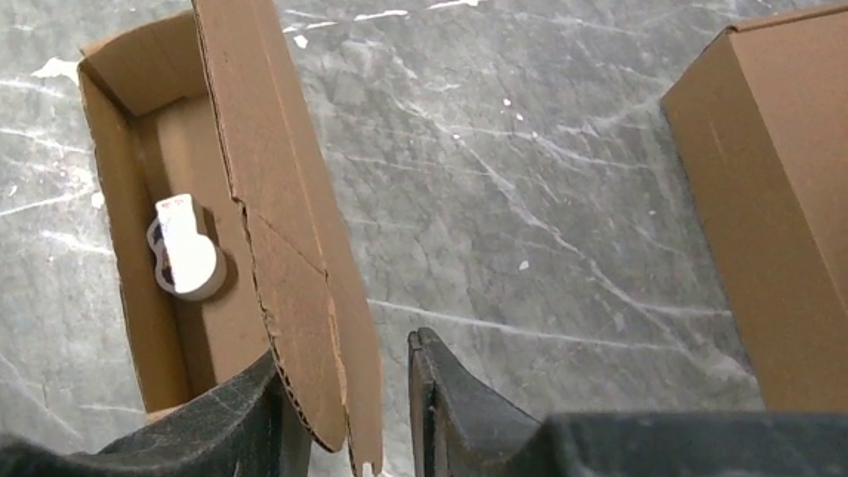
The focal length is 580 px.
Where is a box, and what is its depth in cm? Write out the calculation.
Position in the image: (756, 111)
Endpoints: (755, 21), (755, 369)
Size in pixels = 369 - 21 = 348 px
Real size ≈ 16.3 cm
Distance from the camera = focal length × real size / size in pixels = 580 × 16.3 / 348 = 27.2 cm
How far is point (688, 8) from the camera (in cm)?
33.7
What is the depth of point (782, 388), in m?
0.27
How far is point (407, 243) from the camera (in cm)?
30.0
